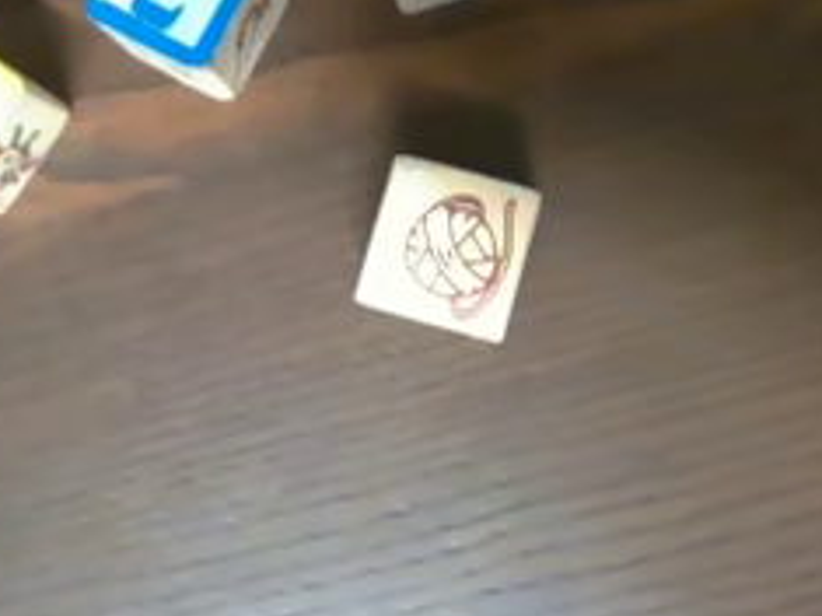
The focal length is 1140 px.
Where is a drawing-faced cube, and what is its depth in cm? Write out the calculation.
Pixel: (452, 246)
Endpoints: (372, 224), (523, 268)
Apparent span = sqrt((523 - 372)^2 + (268 - 224)^2) = 157 px
Physical span: about 3.1 cm
Distance = focal length * physical span / apparent span = 1140 * 3.1 / 157 = 22.5 cm
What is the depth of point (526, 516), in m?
0.24
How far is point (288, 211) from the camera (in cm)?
25.8
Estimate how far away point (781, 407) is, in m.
0.24
